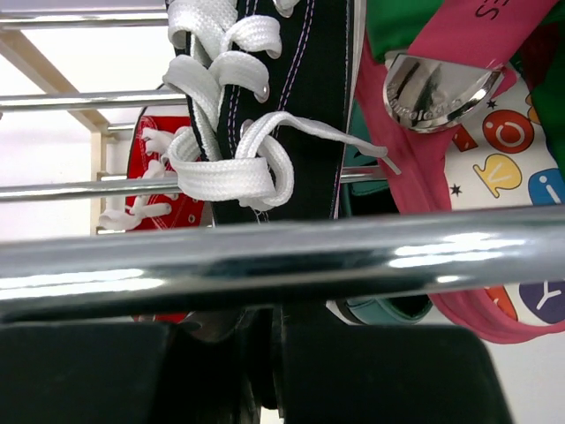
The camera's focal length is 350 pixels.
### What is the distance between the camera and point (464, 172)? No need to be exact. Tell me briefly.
That's 17 cm.

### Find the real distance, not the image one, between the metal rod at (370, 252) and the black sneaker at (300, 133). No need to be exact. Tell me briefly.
That's roughly 7 cm.

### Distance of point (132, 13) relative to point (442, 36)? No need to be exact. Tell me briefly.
Roughly 19 cm in a straight line.

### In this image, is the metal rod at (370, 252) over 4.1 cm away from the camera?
yes

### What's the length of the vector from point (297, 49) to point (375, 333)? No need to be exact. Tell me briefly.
Around 11 cm, point to point.

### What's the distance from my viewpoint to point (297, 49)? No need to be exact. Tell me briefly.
The camera is 12 cm from point (297, 49).

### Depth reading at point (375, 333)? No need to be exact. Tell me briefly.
Looks like 3 cm.

